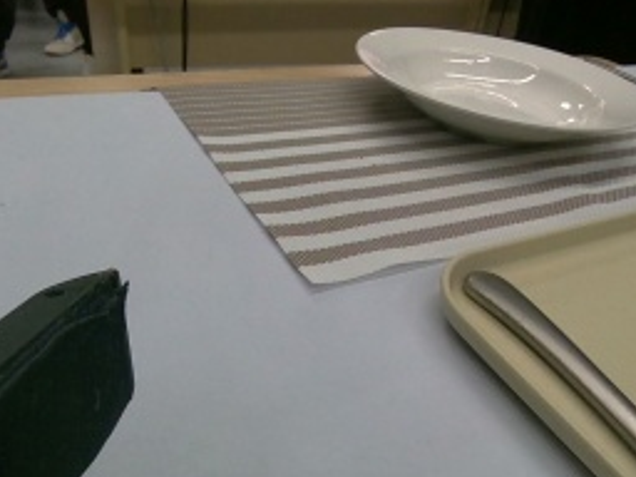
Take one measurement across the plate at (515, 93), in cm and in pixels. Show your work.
Actual span ≈ 18.6 cm
Opposite edges: (359, 55), (634, 123)
Apparent span = √((634 − 359)² + (123 − 55)²) = 283 px
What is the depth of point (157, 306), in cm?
20.2
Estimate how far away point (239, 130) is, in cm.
33.5
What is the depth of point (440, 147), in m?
0.353
